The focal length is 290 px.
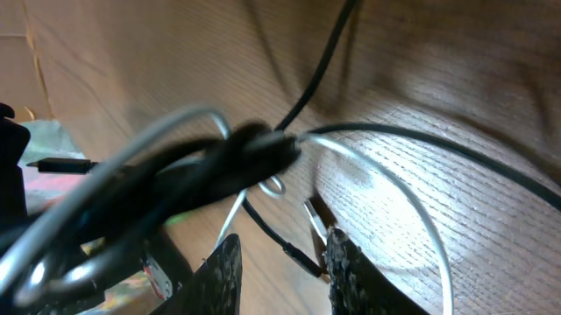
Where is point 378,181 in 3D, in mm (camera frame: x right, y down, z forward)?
(57, 14, 160)

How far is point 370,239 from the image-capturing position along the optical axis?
176mm

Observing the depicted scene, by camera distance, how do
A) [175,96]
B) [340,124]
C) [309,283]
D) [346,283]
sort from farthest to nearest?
[175,96] > [309,283] > [340,124] > [346,283]

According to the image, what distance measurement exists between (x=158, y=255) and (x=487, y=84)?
42.8 centimetres

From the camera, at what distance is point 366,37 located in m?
0.141

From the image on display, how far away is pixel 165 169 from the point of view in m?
0.109

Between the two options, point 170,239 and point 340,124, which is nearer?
point 340,124

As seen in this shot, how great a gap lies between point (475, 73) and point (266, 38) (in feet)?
0.393

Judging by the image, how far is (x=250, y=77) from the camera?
0.206m

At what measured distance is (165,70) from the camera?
0.938 feet

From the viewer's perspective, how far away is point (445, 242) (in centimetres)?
14.4

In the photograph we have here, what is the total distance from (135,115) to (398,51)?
13.47 inches

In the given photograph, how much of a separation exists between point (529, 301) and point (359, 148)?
0.336ft

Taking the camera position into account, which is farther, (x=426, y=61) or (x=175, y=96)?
(x=175, y=96)

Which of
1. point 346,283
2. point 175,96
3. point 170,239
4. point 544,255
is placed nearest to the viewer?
point 346,283

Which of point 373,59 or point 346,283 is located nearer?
point 346,283

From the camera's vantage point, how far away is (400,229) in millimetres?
160

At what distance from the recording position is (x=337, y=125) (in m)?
0.168

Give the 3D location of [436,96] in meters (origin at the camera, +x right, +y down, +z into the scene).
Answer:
(0.072, -0.027, 0.128)

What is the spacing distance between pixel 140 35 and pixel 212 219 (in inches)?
8.29

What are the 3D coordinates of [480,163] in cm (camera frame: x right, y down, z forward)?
(8.9, 0.3, 12.4)

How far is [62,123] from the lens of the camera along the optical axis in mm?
703

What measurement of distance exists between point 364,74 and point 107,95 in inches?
16.18
